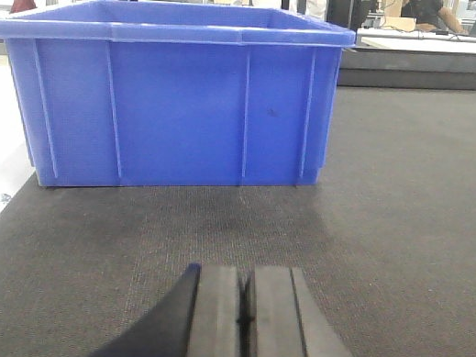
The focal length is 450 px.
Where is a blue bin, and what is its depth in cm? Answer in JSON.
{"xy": [139, 94], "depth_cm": 44.8}
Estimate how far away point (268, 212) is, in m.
0.457
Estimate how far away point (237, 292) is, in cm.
10.2
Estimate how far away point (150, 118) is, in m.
0.464
